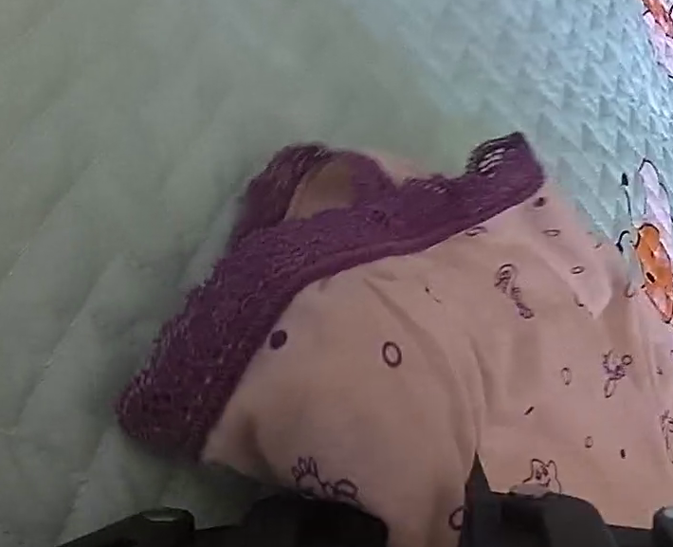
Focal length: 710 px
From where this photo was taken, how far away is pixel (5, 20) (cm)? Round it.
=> roughly 13 centimeters
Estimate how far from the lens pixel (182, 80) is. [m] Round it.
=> roughly 0.16 meters
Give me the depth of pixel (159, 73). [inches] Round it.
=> roughly 6 inches
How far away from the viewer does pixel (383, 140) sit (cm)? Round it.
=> roughly 20 centimeters
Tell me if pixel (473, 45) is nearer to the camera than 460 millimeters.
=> yep
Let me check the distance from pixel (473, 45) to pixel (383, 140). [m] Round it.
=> roughly 0.09 meters
